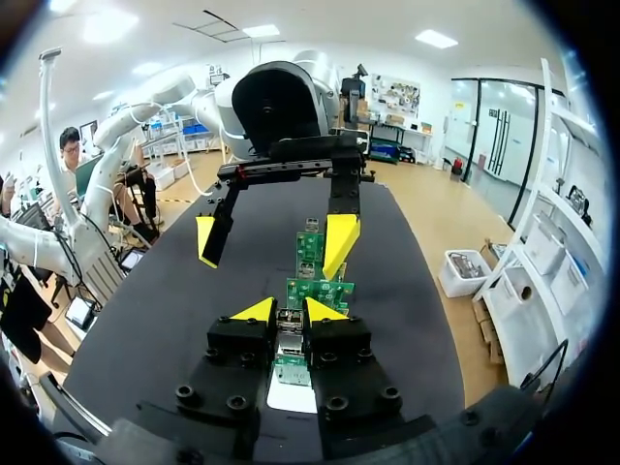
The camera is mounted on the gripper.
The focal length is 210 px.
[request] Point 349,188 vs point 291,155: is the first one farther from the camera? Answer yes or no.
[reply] No.
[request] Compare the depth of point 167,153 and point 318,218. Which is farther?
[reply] Checking point 167,153 against point 318,218, the farther from the camera turns out to be point 167,153.
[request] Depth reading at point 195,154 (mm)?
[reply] The camera's distance to point 195,154 comes out to 3849 millimetres.
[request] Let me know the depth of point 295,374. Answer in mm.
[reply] Looking through the camera, point 295,374 is about 162 millimetres away.
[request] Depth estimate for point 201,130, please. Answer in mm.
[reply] The camera sees point 201,130 at a depth of 3674 millimetres.
